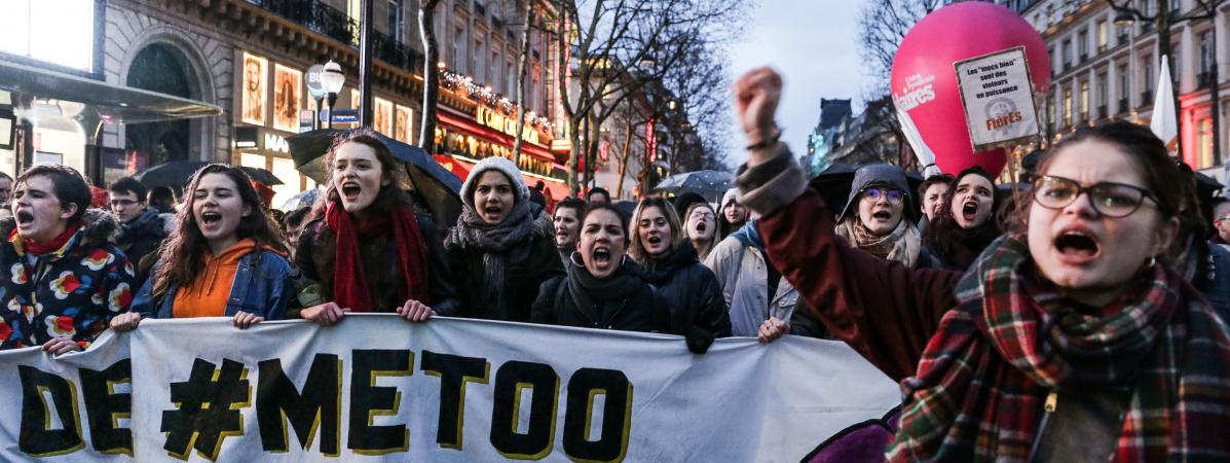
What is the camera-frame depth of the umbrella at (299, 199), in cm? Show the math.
Opposite edges: (279, 208), (320, 194)
True span across the view ≈ 36.0 cm
Span in the image = √((320 - 279)² + (208 - 194)²) = 43 px
Focal length ≈ 980 px
Distance from the camera = focal length · true span / span in the image = 980 · 36.0 / 43 = 820.5 cm
